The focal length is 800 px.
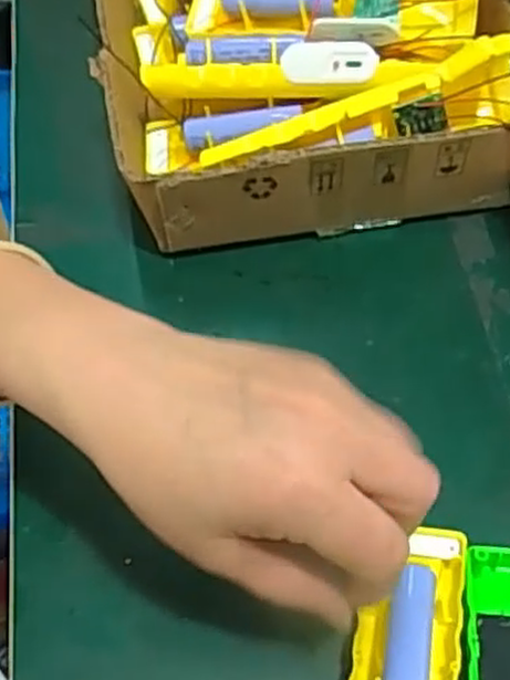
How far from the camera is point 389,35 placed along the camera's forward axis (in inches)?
17.64

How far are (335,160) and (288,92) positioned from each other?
6.4 cm

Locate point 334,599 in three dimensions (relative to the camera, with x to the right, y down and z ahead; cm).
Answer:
(2.7, 8.8, 25.7)

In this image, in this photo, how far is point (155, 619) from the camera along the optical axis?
328mm

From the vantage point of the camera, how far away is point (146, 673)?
0.315 m

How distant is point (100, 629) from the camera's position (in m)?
0.327

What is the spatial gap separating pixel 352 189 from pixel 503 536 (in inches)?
7.62

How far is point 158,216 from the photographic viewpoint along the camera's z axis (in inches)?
16.63

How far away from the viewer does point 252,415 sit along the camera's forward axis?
0.778 feet

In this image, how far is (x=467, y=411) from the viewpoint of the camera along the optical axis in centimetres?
37.6

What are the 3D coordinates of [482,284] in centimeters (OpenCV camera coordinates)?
(12.4, -2.8, 42.4)

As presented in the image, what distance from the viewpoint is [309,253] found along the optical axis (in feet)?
1.464

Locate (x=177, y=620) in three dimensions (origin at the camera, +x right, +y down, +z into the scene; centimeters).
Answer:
(-3.2, 11.9, 32.8)

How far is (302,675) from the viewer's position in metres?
0.310
